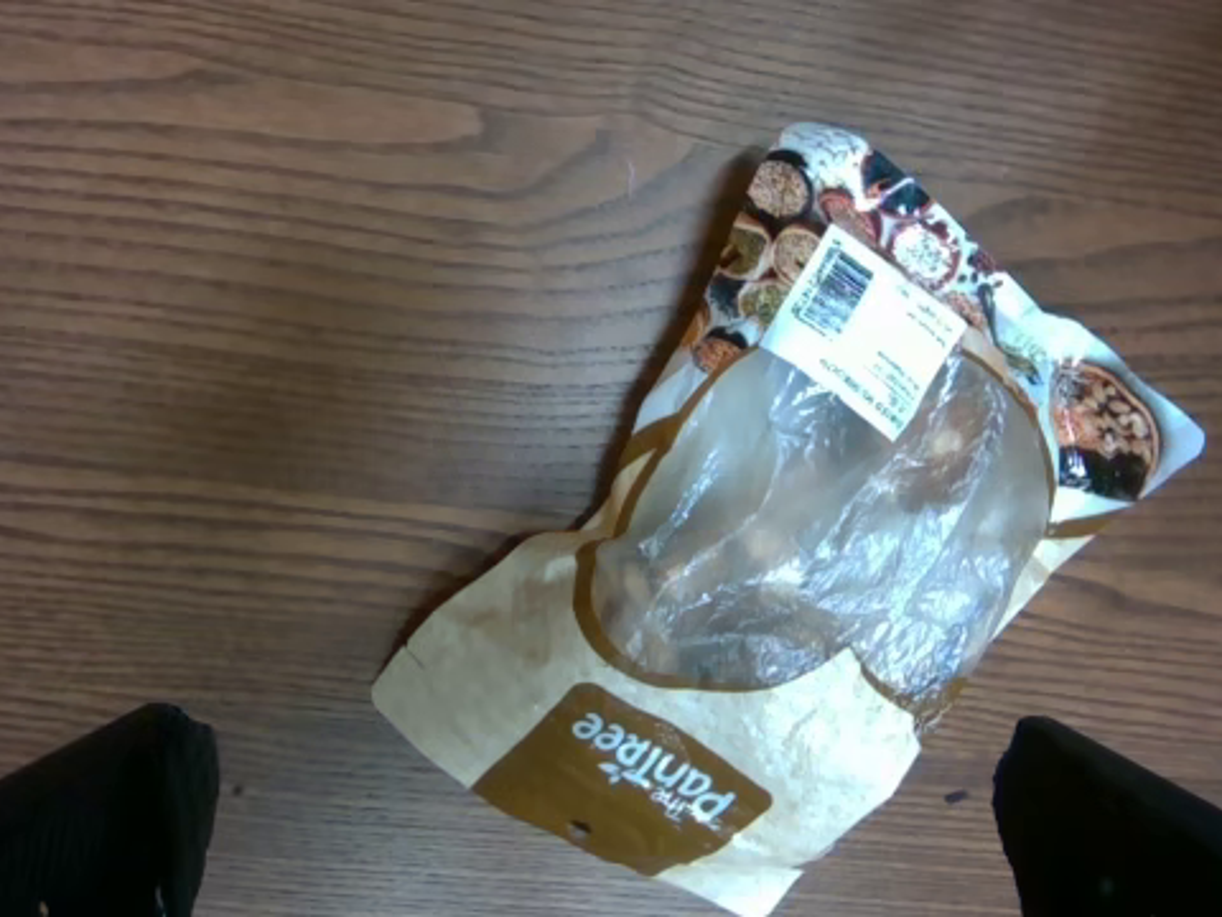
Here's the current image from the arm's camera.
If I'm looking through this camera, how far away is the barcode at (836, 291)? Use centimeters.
22 centimeters.
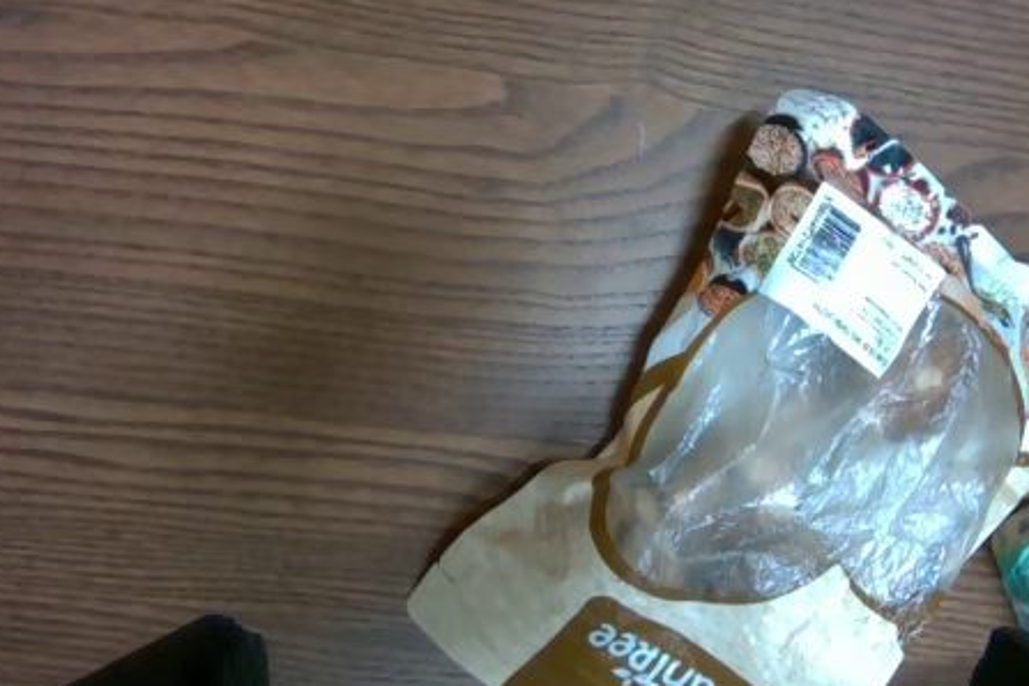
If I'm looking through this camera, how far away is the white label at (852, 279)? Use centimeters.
22 centimeters.
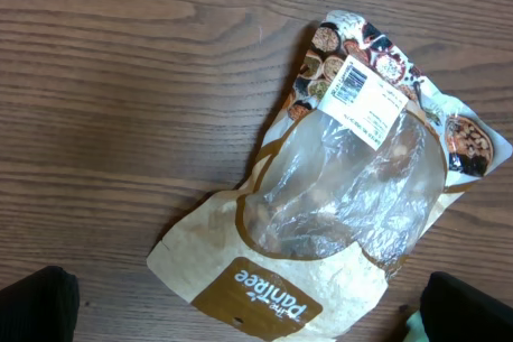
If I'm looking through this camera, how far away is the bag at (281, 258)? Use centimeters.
22 centimeters.
